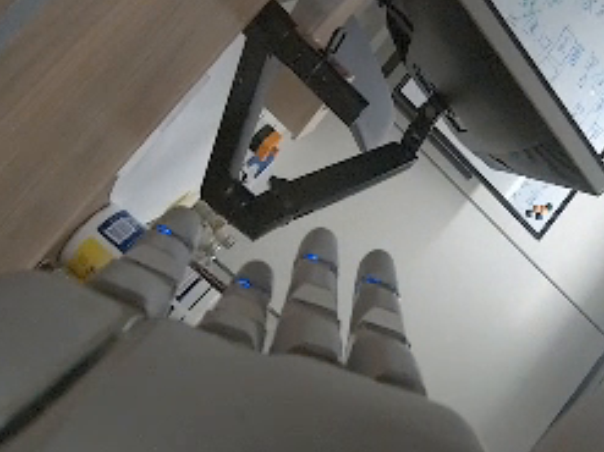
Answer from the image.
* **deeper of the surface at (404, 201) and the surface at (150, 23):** The surface at (404, 201)
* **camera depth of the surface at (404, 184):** 221 centimeters
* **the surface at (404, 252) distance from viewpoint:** 221 centimeters
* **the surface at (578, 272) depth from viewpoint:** 217 centimeters
